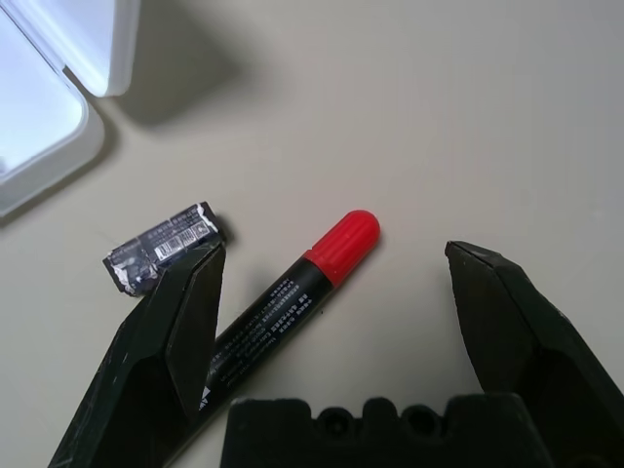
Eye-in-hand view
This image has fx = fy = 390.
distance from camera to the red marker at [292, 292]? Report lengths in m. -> 0.138 meters
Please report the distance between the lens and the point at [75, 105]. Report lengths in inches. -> 6.4 inches
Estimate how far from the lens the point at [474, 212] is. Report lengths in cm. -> 16.3 centimeters
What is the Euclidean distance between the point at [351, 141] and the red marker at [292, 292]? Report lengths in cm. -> 7.4 centimeters
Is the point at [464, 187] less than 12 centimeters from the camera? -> nope
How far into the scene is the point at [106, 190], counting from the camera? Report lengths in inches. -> 6.2 inches
